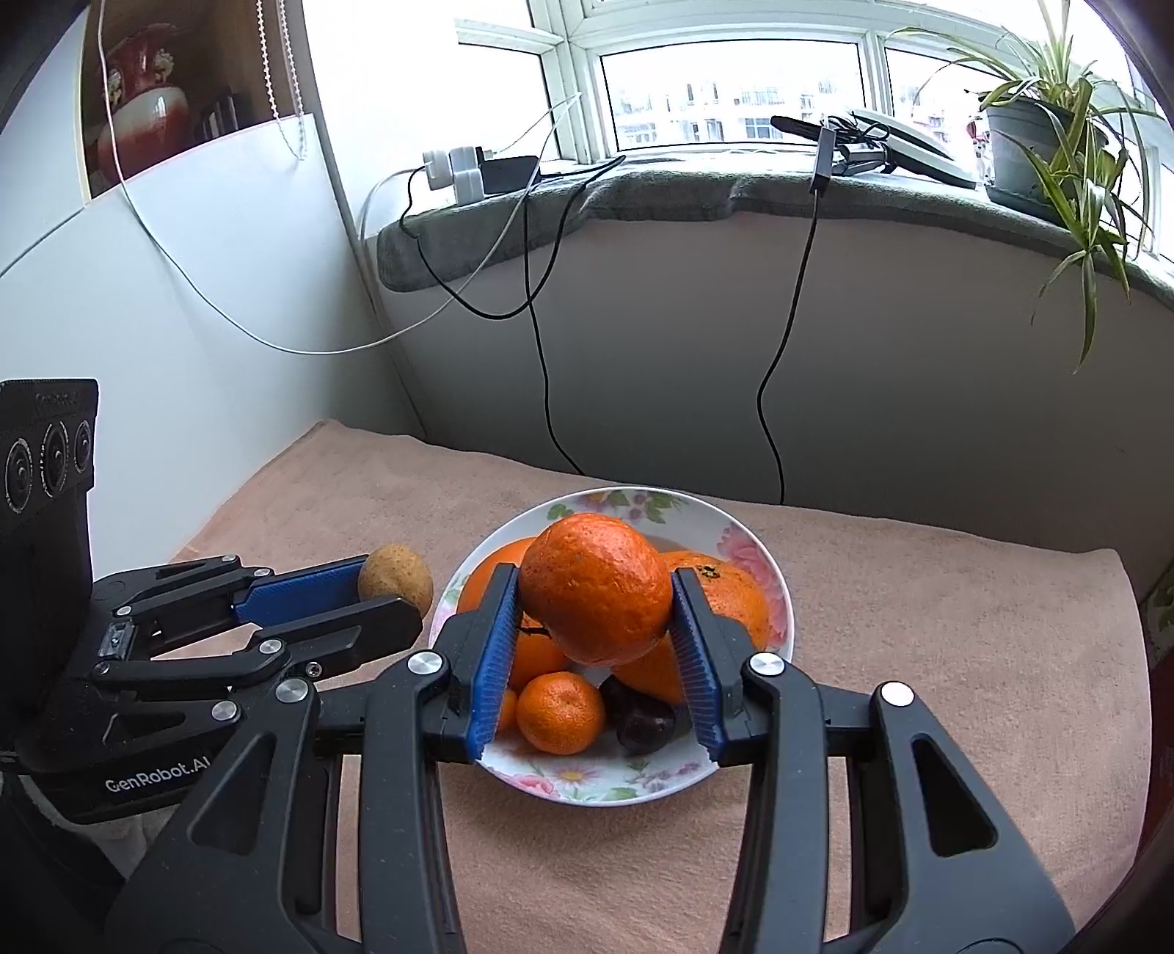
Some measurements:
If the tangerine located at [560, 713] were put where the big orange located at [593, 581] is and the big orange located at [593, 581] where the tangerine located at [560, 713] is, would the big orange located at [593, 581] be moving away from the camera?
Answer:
yes
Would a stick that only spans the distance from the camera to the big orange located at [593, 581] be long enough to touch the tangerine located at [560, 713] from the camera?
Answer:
no
